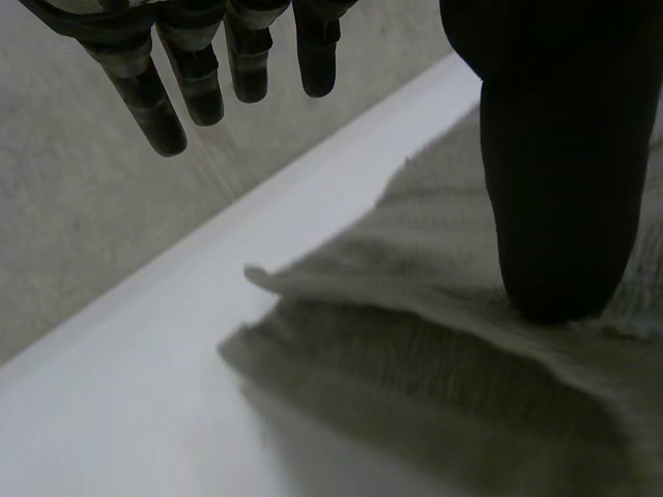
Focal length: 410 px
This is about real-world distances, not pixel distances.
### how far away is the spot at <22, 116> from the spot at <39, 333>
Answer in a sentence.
The straight-line distance between the spot at <39, 333> and the spot at <22, 116> is 11.7 inches.

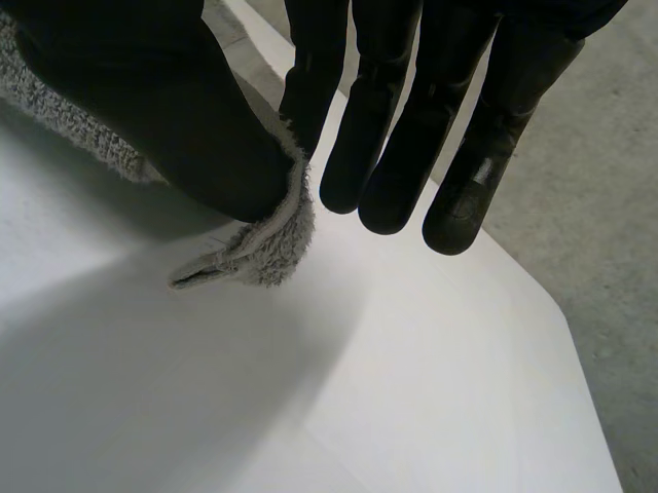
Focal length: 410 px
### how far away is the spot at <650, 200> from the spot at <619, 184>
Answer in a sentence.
The straight-line distance between the spot at <619, 184> and the spot at <650, 200> is 1.8 inches.

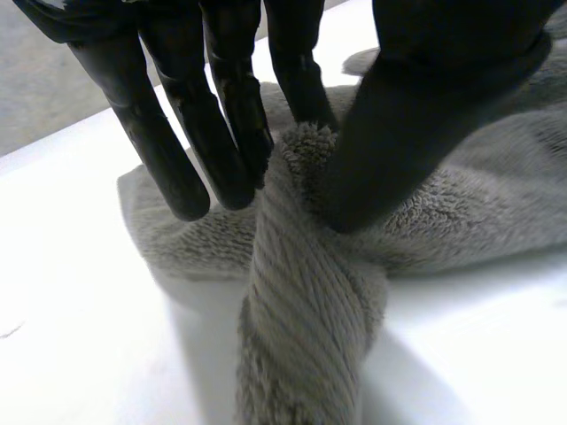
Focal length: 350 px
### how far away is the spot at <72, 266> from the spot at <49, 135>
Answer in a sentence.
The straight-line distance between the spot at <49, 135> and the spot at <72, 266> is 20.8 inches.

